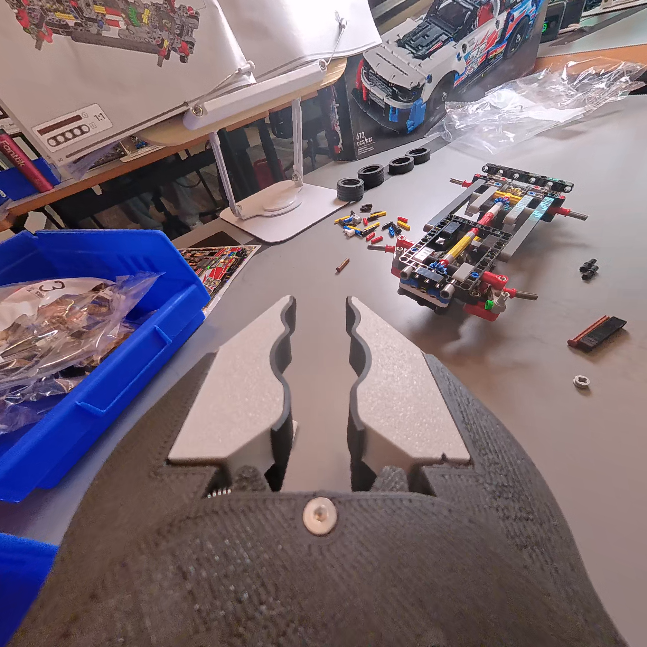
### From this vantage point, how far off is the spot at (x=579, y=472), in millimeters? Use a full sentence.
Along the camera's viewing axis, the spot at (x=579, y=472) is 150 mm out.

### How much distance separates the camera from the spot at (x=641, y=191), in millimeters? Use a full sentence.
From the lens, the spot at (x=641, y=191) is about 305 mm away.

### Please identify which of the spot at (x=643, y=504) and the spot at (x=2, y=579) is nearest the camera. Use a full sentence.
Comparing how far the spot at (x=643, y=504) and the spot at (x=2, y=579) are from the camera, the nearer is the spot at (x=643, y=504).

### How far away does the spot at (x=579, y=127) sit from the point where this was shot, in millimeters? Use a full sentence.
Relative to the camera, the spot at (x=579, y=127) sits at a depth of 450 mm.

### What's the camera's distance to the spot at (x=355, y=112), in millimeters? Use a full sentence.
The estimated depth of the spot at (x=355, y=112) from the camera is 528 mm.

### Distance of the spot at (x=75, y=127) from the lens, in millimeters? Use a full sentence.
The distance from the camera to the spot at (x=75, y=127) is 272 mm.

